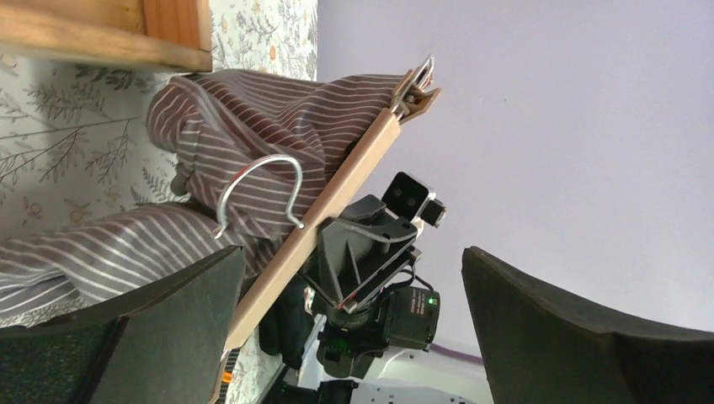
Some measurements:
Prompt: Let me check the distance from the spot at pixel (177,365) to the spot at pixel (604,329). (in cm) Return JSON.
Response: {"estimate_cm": 9.9}

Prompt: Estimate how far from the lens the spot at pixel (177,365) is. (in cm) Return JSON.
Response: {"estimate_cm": 9.4}

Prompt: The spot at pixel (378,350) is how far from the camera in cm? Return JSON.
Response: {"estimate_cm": 39.5}

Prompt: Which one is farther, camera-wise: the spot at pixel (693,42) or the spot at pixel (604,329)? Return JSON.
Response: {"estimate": "spot at pixel (693,42)"}

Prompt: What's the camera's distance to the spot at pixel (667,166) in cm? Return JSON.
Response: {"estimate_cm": 71.2}

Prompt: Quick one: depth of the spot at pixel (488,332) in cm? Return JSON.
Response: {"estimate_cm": 11.8}

